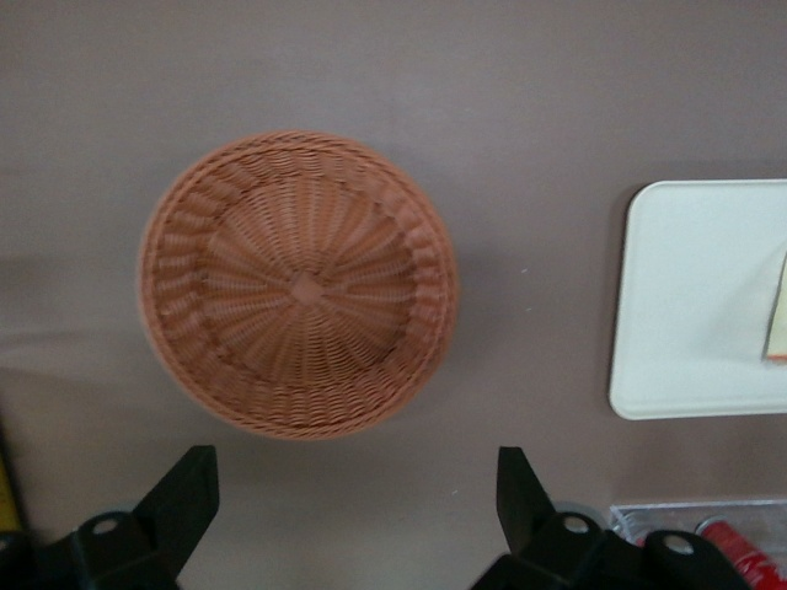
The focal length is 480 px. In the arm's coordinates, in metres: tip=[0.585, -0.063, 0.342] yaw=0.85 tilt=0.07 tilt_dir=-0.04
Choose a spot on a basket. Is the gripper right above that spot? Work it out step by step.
Basket: at (300, 284)
Going straight down, the gripper lands at: (368, 282)
Offset right in the picture ≈ -0.069 m
Offset up in the picture ≈ -0.001 m
Picture right, in the arm's axes = (cos(yaw), sin(yaw)) = (cos(0.85), sin(0.85)) = (0.660, 0.751)
Picture up, in the arm's axes = (-sin(yaw), cos(yaw)) = (-0.751, 0.660)
Move = offset right × picture right + offset up × picture up = -0.069 × (0.660, 0.751) + (-0.001) × (-0.751, 0.660) = (-0.045, -0.052) m
New position = tip + move = (0.585, -0.063) + (-0.045, -0.052) = (0.540, -0.115) m
Distance to move = √((-0.045)² + (-0.052)²) = 0.069 m
Lined up (within 0.02 m)? 0.069 ≥ 0.02, so no
